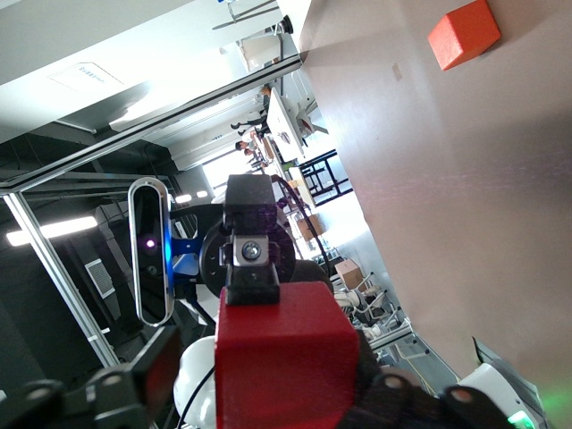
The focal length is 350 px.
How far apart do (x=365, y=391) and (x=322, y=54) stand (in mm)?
1034

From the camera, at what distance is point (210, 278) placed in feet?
0.843

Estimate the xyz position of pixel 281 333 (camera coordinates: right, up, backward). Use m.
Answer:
(-0.003, -0.043, -0.127)

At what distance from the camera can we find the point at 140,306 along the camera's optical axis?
10.75 inches

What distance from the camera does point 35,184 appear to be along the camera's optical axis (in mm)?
1407

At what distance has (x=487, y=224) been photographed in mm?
566

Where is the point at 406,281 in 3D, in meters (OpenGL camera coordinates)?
(0.410, -0.227, -1.199)

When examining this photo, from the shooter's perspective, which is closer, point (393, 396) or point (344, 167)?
point (393, 396)

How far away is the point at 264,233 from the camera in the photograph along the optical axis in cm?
18.0

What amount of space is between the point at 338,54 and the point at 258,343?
2.924ft

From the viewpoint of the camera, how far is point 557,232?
0.428 m

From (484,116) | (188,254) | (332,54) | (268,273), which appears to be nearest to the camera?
(268,273)

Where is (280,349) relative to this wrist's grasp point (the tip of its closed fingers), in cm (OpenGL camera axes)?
(0.8, 1.1, 3.9)

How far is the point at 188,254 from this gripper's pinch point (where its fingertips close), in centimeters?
13.4

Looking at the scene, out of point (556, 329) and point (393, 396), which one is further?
point (556, 329)

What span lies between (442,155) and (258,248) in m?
0.537

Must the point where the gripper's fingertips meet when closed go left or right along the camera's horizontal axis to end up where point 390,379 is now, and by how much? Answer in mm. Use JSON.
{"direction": "right", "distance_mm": 43}

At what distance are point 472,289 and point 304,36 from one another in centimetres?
87.5

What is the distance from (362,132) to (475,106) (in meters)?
0.501

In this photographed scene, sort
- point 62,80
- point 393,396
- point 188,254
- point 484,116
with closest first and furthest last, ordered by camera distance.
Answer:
1. point 393,396
2. point 188,254
3. point 484,116
4. point 62,80

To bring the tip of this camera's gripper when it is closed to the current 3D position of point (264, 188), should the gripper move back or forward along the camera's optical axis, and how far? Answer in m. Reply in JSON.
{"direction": "forward", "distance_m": 0.033}

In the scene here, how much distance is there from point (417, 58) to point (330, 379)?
0.563 meters

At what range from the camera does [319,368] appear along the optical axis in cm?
12.6

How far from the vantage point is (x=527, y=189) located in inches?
17.51

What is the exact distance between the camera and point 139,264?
264 mm

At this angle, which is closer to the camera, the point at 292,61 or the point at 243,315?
the point at 243,315

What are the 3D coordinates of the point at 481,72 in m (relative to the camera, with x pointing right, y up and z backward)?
(0.244, 0.181, -0.434)
